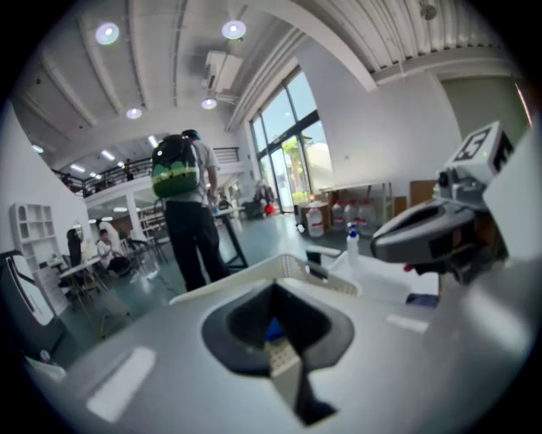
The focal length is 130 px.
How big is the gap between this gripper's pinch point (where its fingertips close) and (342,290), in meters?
0.21

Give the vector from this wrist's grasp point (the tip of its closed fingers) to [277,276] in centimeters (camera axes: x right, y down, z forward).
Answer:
(1.0, 12.7, 26.5)

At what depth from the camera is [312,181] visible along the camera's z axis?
3281 millimetres

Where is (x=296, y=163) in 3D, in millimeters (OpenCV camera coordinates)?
(749, -1638, 3566)

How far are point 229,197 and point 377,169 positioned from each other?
6541 millimetres

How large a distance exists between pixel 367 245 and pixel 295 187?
285.6 centimetres

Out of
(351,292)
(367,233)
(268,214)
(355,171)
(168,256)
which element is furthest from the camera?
(268,214)

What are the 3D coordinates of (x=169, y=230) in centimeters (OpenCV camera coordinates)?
(-71.5, 8.2, 76.0)

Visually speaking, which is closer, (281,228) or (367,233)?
(367,233)

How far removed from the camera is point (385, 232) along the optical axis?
0.11 metres

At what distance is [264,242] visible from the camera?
7.888 feet

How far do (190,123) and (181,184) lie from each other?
246.78 inches

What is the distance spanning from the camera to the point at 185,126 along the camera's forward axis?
13.981ft

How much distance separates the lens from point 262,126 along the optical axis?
4244 mm

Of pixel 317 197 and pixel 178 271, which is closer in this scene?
pixel 178 271

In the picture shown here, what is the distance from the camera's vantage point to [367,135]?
168.2 centimetres

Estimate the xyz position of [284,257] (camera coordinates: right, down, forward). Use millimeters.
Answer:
(39, 120, 382)

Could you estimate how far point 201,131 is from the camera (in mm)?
4682

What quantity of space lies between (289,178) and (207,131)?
14.655 ft

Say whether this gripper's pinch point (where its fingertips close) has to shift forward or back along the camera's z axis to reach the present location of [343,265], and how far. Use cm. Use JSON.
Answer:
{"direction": "forward", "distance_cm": 36.4}

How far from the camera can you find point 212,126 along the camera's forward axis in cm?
488.0

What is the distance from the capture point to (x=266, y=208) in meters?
4.57

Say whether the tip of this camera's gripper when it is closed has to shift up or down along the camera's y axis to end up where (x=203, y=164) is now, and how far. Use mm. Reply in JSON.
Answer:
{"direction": "up", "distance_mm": 451}

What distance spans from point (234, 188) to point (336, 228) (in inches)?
224.44

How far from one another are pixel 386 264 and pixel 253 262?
1.54m

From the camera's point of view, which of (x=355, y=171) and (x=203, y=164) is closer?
(x=203, y=164)

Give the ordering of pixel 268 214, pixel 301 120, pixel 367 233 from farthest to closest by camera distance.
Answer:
1. pixel 268 214
2. pixel 301 120
3. pixel 367 233
